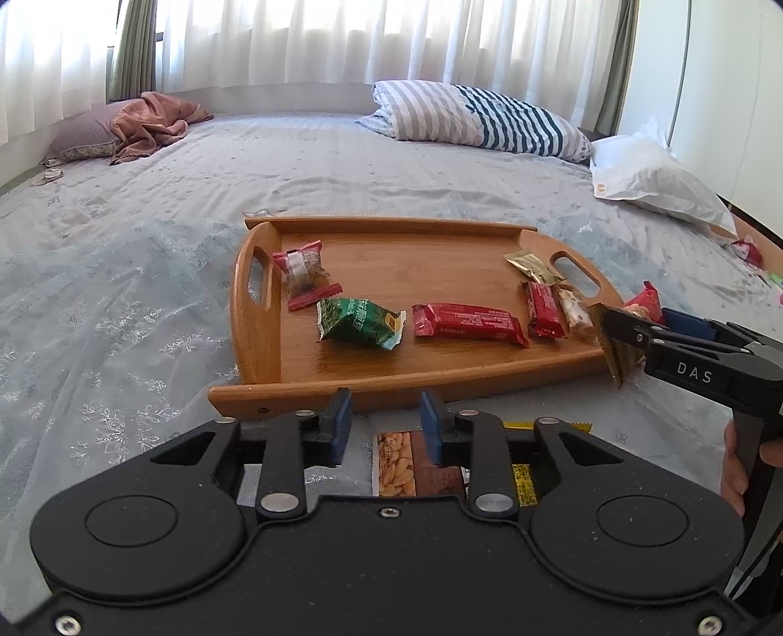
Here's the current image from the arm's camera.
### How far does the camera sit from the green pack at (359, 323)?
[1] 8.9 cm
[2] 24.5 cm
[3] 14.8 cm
2

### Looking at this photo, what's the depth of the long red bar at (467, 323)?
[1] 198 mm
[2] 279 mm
2

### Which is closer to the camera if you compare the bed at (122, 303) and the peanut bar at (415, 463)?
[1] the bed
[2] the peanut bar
2

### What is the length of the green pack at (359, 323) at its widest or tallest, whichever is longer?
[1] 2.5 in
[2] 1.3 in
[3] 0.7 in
1

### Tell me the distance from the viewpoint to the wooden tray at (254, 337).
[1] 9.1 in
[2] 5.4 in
1

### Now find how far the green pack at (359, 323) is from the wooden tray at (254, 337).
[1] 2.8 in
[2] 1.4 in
1

